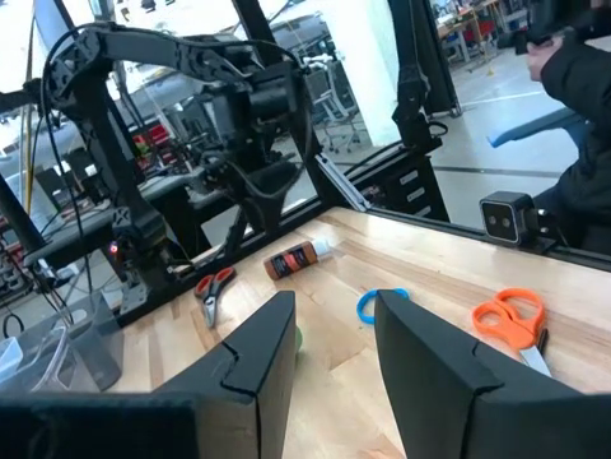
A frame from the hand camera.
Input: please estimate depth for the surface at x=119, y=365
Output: 53.4 centimeters or so.
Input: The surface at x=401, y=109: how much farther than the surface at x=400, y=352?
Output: The surface at x=401, y=109 sits 74.5 centimeters further back.
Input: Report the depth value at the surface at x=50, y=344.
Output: Somewhere near 50.2 centimeters.
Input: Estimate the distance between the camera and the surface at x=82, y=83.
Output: 59.4 centimeters from the camera.
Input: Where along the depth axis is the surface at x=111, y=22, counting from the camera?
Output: Approximately 54.4 centimeters.
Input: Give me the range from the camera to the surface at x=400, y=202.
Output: 84.3 centimeters, roughly.
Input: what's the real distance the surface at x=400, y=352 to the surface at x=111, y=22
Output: About 61.5 centimeters, straight-line.
